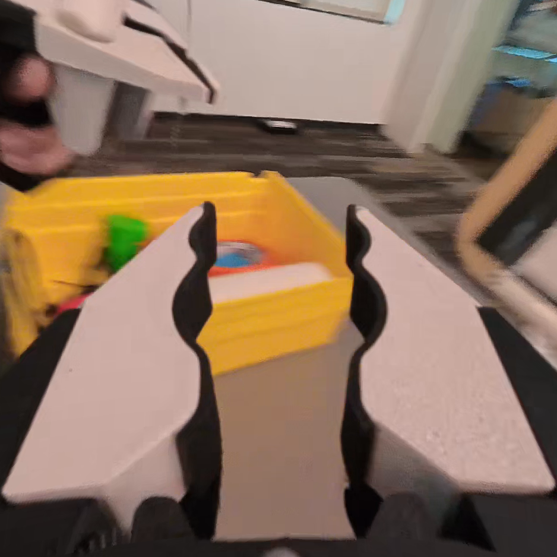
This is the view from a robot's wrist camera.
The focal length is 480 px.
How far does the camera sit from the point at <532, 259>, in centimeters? around 40.4 centimetres
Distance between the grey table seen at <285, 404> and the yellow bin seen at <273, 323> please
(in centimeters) around 7.4 centimetres
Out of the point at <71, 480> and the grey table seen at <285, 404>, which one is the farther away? the grey table seen at <285, 404>
